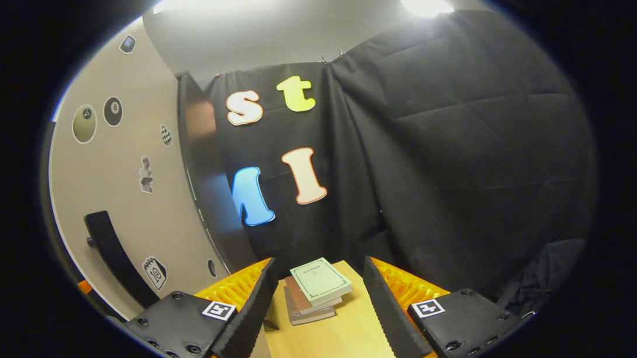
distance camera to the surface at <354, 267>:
94.3 cm
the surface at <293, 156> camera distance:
92.3 cm
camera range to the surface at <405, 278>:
9.5 cm
